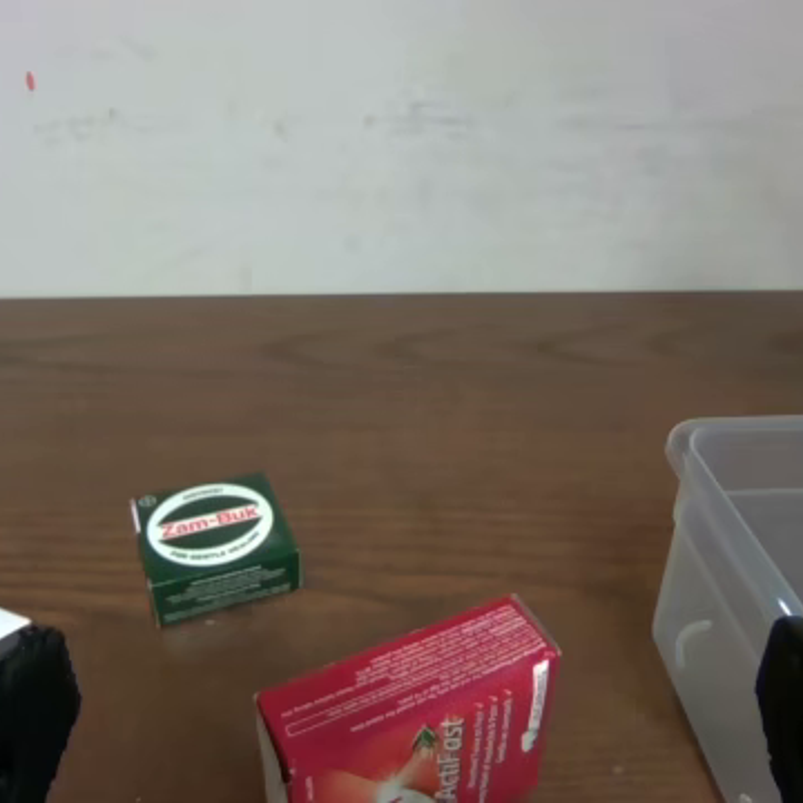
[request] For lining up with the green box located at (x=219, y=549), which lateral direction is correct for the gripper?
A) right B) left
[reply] B
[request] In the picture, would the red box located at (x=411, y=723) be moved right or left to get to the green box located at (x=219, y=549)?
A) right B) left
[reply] B
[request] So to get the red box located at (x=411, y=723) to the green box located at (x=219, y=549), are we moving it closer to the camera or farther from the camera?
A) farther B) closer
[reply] A
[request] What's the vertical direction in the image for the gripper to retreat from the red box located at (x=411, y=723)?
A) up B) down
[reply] A
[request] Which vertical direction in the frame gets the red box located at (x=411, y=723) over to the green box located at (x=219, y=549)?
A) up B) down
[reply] A
